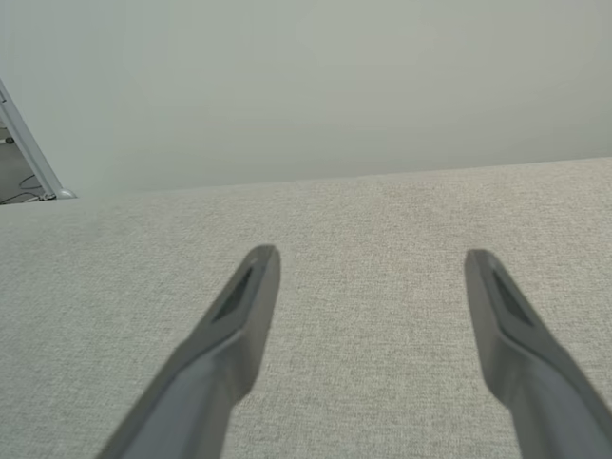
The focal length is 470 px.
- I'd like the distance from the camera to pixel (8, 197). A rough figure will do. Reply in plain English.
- The distance from the camera to pixel (8, 197) is 176 cm.
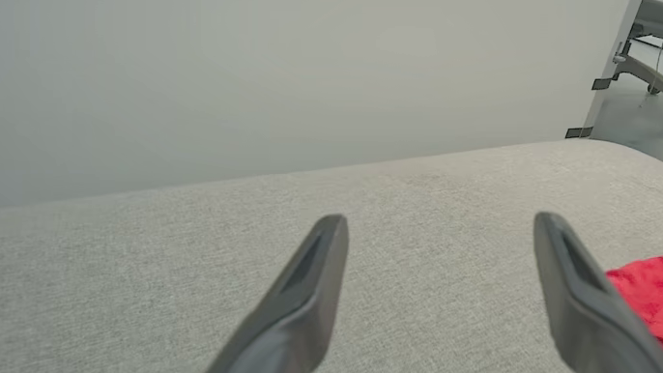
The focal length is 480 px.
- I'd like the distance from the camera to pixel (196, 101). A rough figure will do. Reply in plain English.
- The distance from the camera to pixel (196, 101) is 52 cm.
